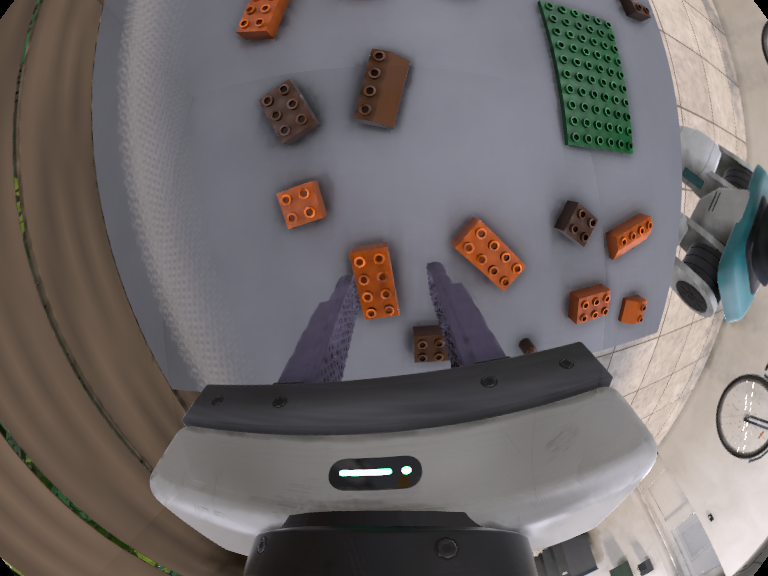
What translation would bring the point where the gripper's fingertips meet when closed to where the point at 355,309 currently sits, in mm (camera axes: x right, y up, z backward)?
(-26, -18, 14)

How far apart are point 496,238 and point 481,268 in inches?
1.15

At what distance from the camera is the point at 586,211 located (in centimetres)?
21.0

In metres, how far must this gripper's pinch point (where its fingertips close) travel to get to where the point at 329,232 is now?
0.080

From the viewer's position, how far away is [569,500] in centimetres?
3.4

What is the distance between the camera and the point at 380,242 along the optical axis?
0.810 feet

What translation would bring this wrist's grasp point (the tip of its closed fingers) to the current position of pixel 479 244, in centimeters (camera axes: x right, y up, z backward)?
(7.4, 3.3, -1.8)

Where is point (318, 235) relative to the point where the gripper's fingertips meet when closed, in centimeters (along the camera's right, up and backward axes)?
(-6.5, 4.4, -3.7)

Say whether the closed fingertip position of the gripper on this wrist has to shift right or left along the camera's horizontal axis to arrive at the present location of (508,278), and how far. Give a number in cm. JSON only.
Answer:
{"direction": "right", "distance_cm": 10.4}

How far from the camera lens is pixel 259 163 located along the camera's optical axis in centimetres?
21.9

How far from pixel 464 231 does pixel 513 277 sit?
62 mm

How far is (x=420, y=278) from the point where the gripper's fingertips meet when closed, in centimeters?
5.8

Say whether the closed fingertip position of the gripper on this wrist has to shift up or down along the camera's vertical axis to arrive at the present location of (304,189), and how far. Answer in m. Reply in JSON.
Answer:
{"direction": "up", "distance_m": 0.074}

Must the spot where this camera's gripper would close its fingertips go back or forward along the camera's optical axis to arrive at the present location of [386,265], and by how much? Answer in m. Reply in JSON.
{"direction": "forward", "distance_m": 0.027}

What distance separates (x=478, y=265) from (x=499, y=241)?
2.8cm

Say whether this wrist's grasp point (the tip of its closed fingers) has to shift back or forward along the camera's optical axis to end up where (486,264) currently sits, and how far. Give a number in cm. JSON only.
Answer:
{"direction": "forward", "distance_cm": 2.4}

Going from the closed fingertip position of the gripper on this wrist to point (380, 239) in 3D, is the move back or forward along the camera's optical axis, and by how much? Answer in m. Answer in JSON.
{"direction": "forward", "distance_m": 0.038}

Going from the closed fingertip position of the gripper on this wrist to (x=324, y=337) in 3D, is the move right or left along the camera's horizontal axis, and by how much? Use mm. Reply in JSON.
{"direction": "left", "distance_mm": 34}

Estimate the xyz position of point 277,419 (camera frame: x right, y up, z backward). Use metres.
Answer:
(-0.029, -0.035, -0.067)

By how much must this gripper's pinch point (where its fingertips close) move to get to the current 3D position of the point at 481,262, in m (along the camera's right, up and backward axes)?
(0.077, 0.018, -0.022)
